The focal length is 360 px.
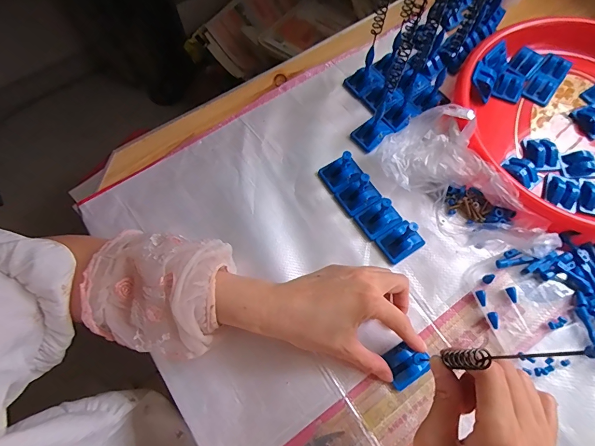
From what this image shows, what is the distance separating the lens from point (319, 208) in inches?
16.22

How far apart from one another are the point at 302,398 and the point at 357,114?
333 millimetres

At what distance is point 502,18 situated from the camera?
0.534 m

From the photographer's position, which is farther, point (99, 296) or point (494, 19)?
point (494, 19)

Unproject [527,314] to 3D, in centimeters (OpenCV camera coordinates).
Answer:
(23.2, 9.2, 36.8)

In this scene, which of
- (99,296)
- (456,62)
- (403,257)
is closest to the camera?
(99,296)

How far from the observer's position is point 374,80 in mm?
465

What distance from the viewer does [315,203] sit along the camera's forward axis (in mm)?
414

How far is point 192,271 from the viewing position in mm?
304

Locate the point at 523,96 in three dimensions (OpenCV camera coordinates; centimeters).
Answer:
(28.9, -16.2, 46.6)

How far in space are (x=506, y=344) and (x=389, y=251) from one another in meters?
0.142

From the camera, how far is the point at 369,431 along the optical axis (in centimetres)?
32.8

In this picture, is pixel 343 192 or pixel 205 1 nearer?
pixel 343 192

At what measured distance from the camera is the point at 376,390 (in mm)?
342

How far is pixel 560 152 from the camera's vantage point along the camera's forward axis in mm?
437

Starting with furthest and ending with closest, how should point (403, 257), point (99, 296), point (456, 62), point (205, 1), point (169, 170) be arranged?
point (205, 1) → point (456, 62) → point (169, 170) → point (403, 257) → point (99, 296)

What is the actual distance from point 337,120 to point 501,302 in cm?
27.6

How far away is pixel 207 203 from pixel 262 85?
187 mm

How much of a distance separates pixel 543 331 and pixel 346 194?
0.240 metres

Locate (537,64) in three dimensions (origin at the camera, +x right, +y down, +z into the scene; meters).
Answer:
(0.318, -0.210, 0.484)

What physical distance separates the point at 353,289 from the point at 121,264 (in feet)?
0.674

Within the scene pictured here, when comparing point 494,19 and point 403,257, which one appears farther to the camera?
point 494,19

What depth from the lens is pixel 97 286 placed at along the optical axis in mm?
310
